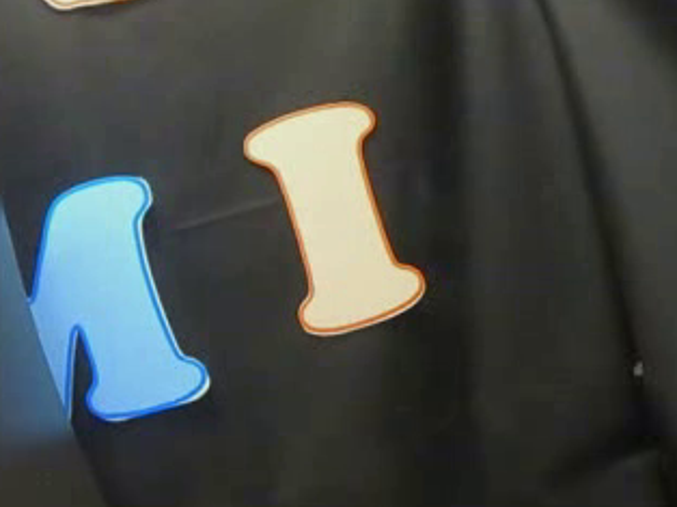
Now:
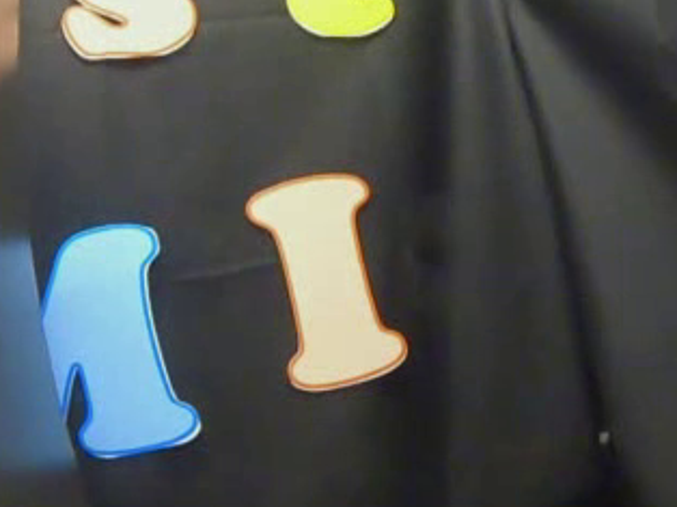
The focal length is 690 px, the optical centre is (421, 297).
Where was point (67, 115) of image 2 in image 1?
[44, 68]
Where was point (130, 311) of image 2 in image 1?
[127, 267]
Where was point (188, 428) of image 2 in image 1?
[197, 384]
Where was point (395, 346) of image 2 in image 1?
[412, 282]
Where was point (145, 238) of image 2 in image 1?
[137, 189]
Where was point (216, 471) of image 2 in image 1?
[230, 425]
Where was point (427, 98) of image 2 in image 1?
[434, 17]
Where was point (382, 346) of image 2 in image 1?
[398, 283]
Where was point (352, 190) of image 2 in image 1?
[356, 120]
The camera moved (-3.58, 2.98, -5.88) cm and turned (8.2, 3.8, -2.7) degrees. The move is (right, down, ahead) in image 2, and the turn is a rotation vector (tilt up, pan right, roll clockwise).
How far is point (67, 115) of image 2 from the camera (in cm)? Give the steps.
Same point in image 1: (44, 68)
Lens distortion: too large to triangulate
Depth by eye: about 74.7 cm
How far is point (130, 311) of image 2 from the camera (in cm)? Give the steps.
Same point in image 1: (127, 267)
Lens distortion: too large to triangulate
Depth by eye: about 76.9 cm
